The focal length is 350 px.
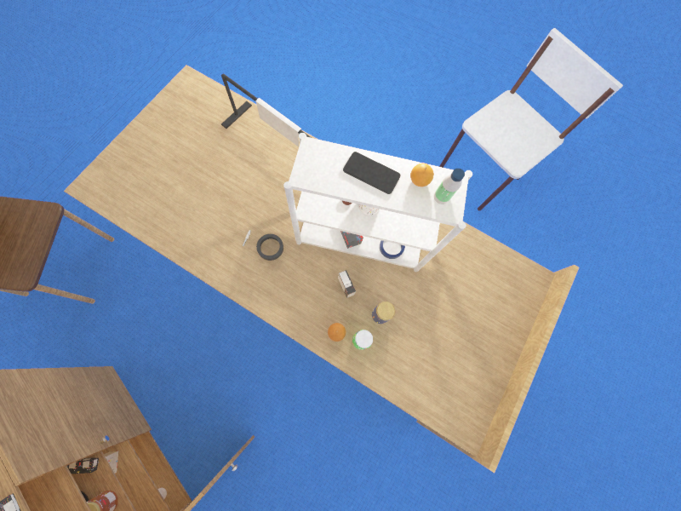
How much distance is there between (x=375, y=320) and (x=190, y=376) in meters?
1.24

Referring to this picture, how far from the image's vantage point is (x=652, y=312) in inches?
85.30

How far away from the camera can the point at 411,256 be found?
4.468ft

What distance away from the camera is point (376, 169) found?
943 millimetres

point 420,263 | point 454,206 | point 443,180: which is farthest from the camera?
point 420,263

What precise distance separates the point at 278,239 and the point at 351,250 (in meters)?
0.28

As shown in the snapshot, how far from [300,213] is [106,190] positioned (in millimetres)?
852

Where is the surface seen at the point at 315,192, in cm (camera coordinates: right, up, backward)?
(-6.7, 16.7, -93.2)

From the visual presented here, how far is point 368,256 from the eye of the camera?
1353mm

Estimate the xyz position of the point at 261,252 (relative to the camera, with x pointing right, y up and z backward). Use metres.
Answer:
(-0.300, 0.011, -1.329)

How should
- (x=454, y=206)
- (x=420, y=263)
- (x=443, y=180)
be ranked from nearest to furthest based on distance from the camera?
(x=443, y=180) → (x=454, y=206) → (x=420, y=263)

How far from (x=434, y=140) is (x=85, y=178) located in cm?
204.9

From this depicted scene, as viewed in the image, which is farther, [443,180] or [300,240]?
[300,240]

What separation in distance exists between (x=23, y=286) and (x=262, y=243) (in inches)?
45.65

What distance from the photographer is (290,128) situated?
126.1cm

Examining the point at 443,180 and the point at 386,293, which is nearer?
the point at 443,180

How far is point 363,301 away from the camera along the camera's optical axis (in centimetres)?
131.9

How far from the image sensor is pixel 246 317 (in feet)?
6.67

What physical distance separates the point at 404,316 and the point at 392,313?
14.2 centimetres

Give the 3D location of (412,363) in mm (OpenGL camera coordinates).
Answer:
(261, -391, -1263)

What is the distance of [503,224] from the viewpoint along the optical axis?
7.510 feet

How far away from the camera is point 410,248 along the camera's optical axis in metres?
1.37
